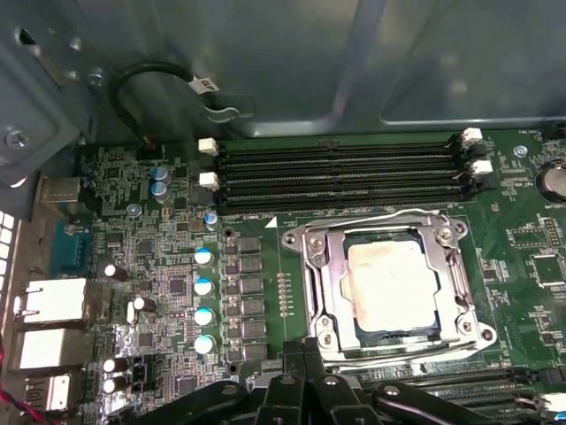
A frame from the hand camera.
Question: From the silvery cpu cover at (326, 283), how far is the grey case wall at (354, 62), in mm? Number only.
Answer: 105

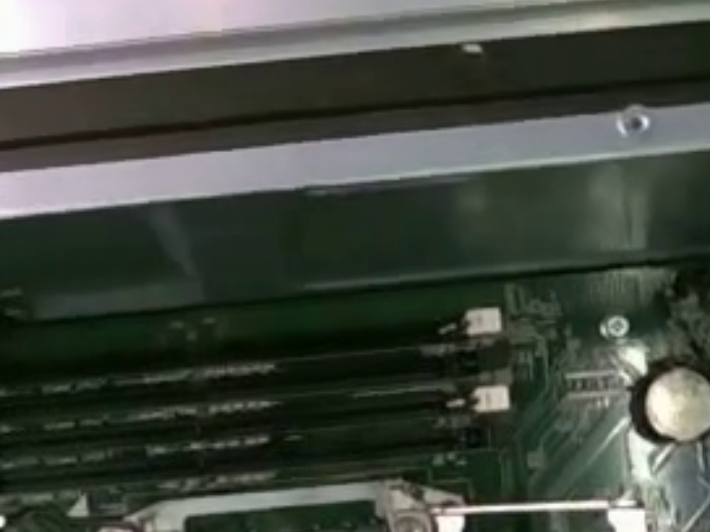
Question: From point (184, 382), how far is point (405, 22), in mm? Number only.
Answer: 133

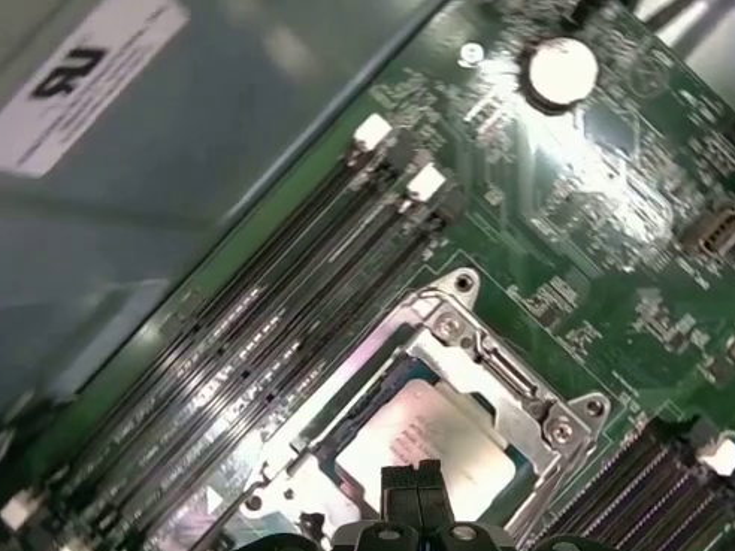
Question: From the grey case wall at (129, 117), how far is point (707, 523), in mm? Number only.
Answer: 190

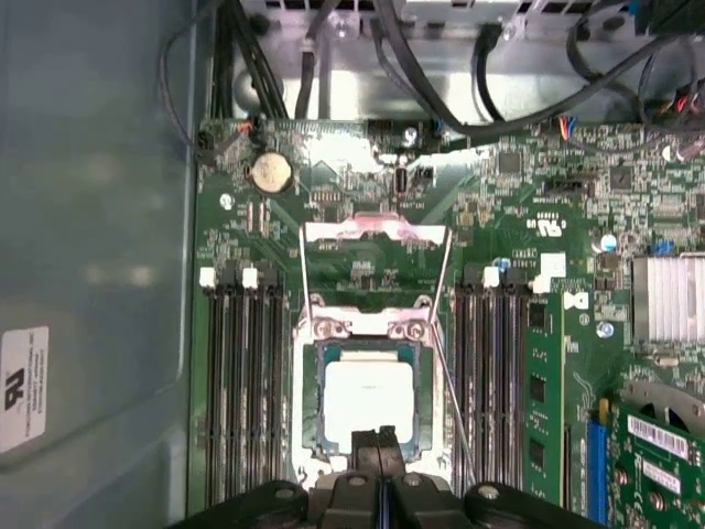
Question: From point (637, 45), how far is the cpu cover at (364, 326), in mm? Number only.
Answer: 222

